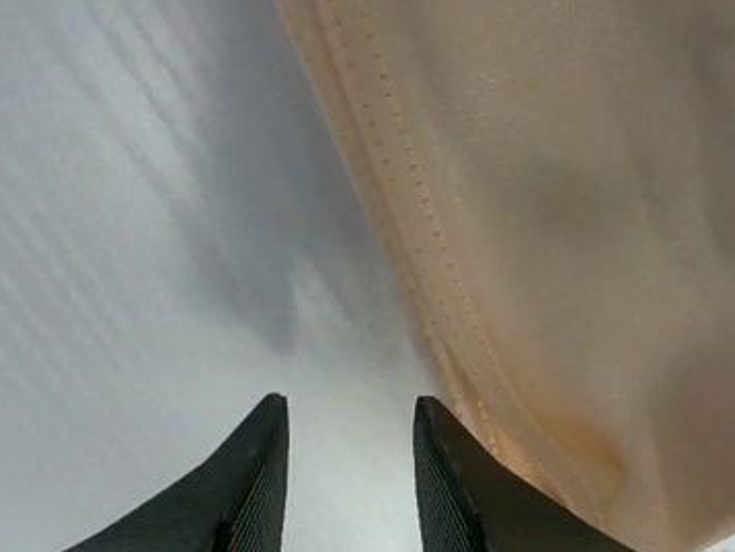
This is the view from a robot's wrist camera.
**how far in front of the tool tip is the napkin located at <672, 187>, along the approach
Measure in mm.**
~26 mm.

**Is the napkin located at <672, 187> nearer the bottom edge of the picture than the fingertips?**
No.

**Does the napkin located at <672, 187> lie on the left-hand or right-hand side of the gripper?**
Right.

